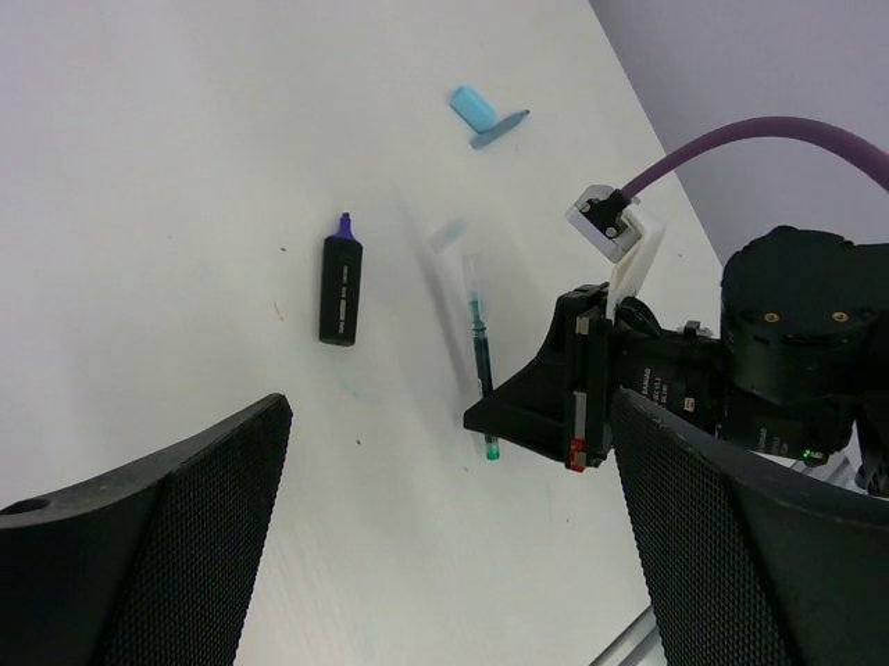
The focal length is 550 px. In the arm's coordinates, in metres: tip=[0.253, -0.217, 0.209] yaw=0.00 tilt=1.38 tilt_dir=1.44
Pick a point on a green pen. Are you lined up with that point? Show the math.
Green pen: at (479, 332)
Where the gripper would land if lowered straight down: (259, 505)
Gap right in the image ≈ 0.138 m
Gap up in the image ≈ 0.134 m
Image right, in the arm's axes = (cos(yaw), sin(yaw)) = (cos(0.00), sin(0.00)) = (1.000, 0.000)
Image up, in the arm's axes = (-sin(yaw), cos(yaw)) = (0.000, 1.000)
Move = gap right × image right + gap up × image up = 0.138 × (1.000, 0.000) + 0.134 × (0.000, 1.000) = (0.138, 0.134) m
New position = tip + move = (0.253, -0.217) + (0.138, 0.134) = (0.391, -0.083) m
Distance to move = √(0.138² + 0.134²) = 0.192 m
Lined up (within 0.02 m)? 0.192 ≥ 0.02, so no
